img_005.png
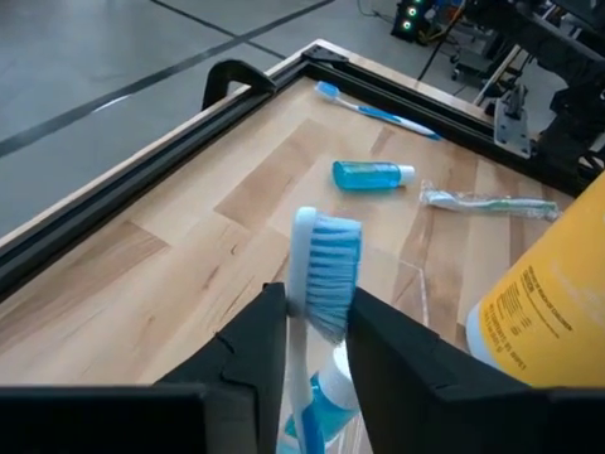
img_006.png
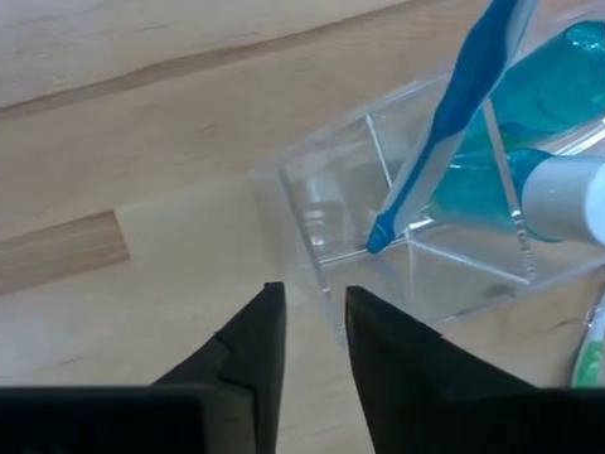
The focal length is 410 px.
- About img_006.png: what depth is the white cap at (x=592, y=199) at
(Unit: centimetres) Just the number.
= 10.6
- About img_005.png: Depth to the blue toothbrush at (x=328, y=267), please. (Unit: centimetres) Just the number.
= 10.3
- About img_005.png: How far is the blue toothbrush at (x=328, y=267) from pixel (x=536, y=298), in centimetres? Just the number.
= 21.9
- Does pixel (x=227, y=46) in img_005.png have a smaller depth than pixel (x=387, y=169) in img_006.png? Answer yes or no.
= no
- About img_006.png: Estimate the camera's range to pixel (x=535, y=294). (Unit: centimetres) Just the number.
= 21.4
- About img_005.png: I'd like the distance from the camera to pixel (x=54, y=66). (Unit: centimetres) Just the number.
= 203.2
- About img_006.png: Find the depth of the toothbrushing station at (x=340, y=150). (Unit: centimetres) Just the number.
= 18.4
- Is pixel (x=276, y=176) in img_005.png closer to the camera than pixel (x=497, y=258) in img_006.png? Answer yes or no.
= no
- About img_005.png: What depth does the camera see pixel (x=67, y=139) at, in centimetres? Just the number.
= 167.6
